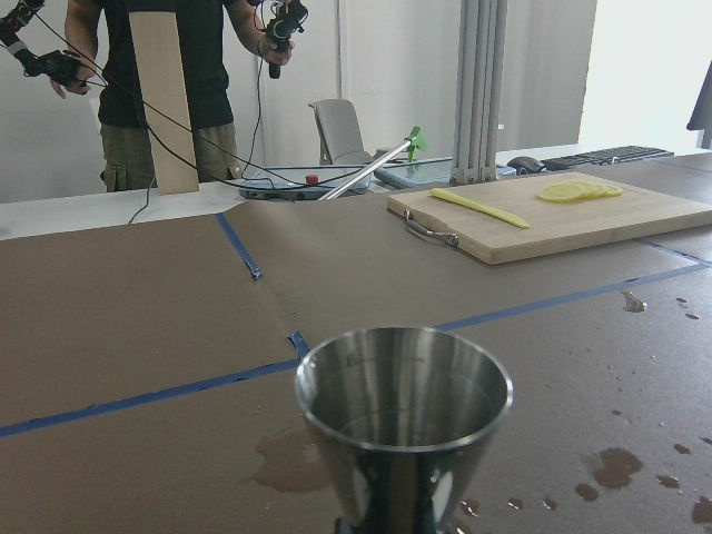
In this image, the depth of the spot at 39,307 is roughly 44.2 cm.
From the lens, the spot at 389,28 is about 261.2 cm away.
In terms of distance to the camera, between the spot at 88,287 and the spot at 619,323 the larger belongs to the spot at 88,287.
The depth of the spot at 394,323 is 40.1 cm.
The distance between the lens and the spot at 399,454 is 14.3 cm.
